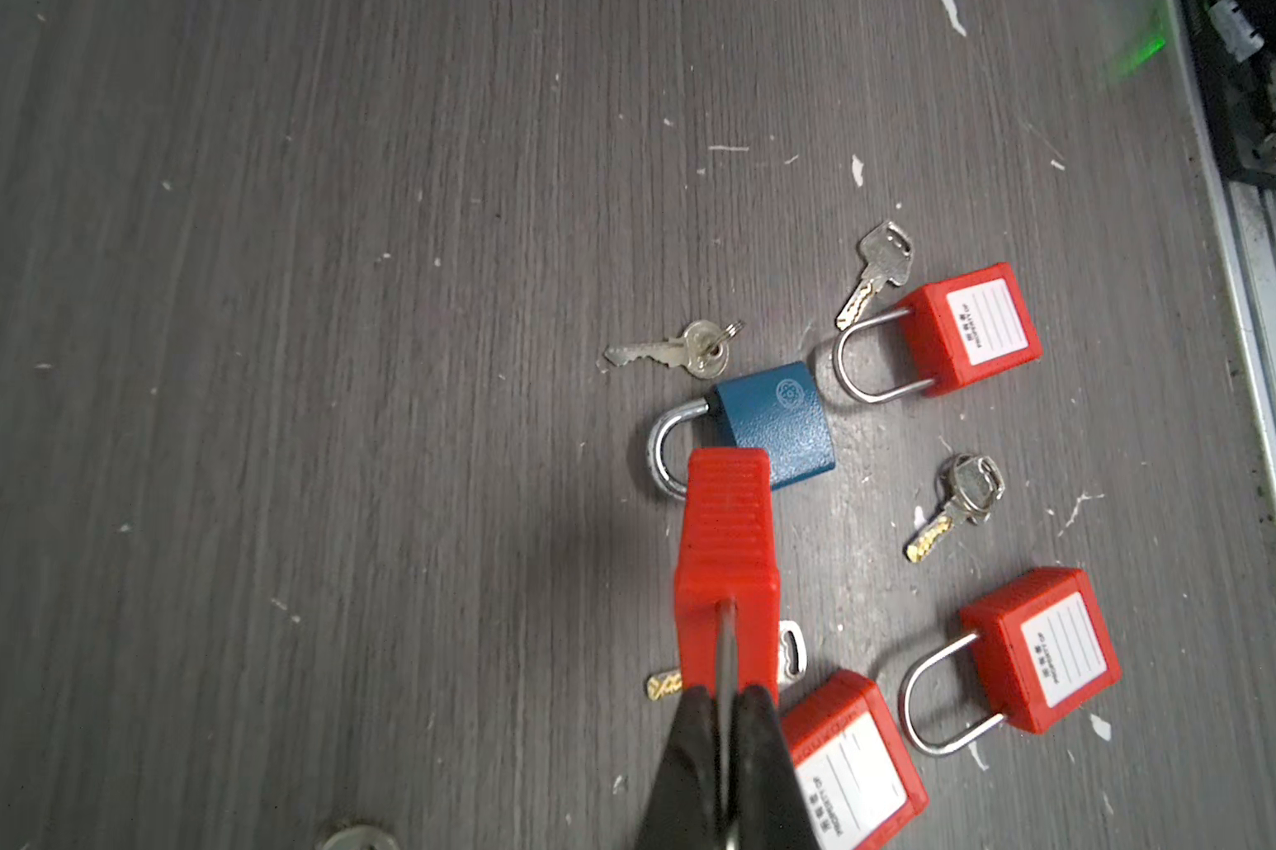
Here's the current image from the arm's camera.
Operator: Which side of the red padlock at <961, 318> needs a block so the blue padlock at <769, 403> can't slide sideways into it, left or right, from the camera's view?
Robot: Left
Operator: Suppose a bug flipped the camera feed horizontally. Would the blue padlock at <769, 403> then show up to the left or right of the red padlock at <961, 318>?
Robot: Right
